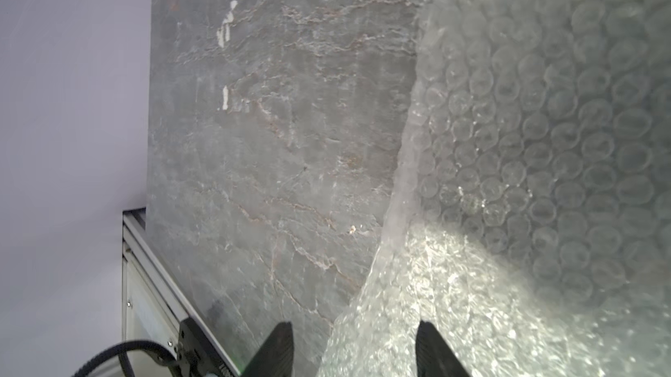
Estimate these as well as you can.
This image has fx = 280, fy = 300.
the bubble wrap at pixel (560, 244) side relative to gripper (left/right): right
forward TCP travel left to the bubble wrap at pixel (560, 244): 2.5 cm
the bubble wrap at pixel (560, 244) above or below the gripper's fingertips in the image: above
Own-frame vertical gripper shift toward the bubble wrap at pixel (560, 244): up
